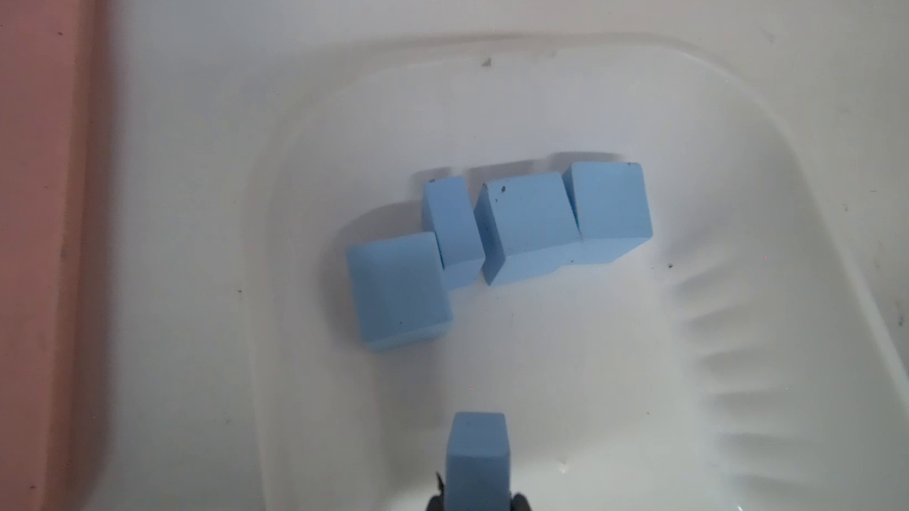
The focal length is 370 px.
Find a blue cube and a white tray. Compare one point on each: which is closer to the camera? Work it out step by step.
Blue cube: at (401, 303), depth: about 11.8 cm
White tray: at (732, 477), depth: about 15.5 cm
Depths: 11.8 < 15.5
Closer: blue cube
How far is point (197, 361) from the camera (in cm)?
13.3
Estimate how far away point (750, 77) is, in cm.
21.1
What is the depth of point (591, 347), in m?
0.16
